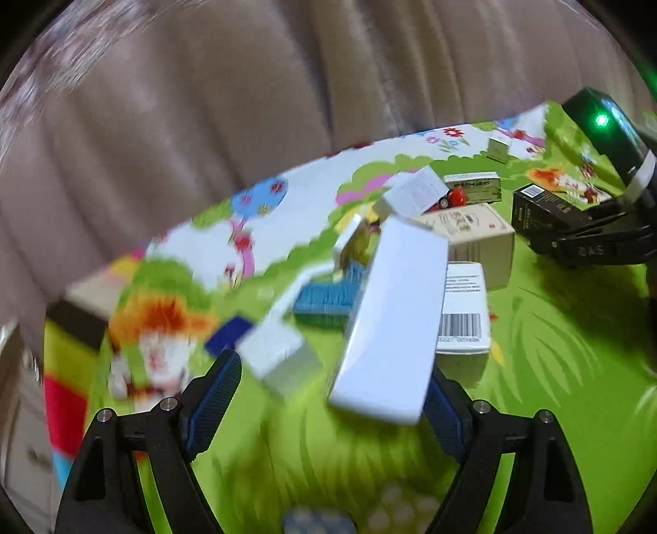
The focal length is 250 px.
the long white box @ (x=390, y=321) z distance from camera: 95 millimetres.
the teal box @ (x=328, y=299) distance from lens: 185 millimetres.
the smaller white box @ (x=279, y=362) camera distance: 150 millimetres.
the point at (x=336, y=473) distance from viewpoint: 112 millimetres.
the point at (x=223, y=286) depth (from camera): 313 millimetres.
